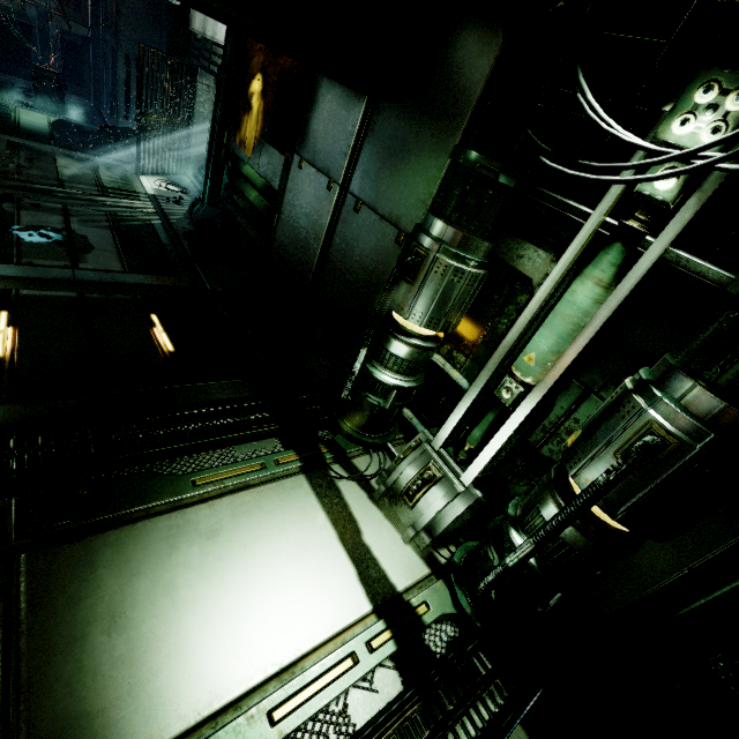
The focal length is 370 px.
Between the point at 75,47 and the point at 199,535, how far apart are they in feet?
63.3

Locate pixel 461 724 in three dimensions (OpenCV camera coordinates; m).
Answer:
(0.62, 2.41, 2.51)

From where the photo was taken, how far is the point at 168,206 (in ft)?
30.9

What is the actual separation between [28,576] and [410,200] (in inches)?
183

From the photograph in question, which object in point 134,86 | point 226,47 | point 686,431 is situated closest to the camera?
point 686,431

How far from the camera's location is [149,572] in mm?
2555

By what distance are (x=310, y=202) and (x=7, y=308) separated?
13.8ft

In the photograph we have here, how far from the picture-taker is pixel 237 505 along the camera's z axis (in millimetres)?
3166

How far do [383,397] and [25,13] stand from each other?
753 inches

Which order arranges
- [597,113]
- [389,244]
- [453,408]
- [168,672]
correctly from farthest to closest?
[389,244]
[453,408]
[168,672]
[597,113]

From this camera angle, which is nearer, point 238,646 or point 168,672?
point 168,672

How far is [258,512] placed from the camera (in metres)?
3.19

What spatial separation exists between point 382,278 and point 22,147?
34.1 feet

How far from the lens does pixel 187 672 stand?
223 cm

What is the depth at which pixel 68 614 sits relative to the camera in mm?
2232

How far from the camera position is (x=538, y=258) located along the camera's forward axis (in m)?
3.24

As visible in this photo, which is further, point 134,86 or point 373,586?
point 134,86

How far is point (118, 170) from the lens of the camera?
1009 cm

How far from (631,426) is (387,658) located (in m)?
2.32

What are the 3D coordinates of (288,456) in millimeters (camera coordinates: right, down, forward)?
(-818, 876, 3715)

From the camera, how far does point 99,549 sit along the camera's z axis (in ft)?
8.38

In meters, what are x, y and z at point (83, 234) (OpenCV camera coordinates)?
(-5.30, -2.49, 6.85)

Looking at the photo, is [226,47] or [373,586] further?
[226,47]
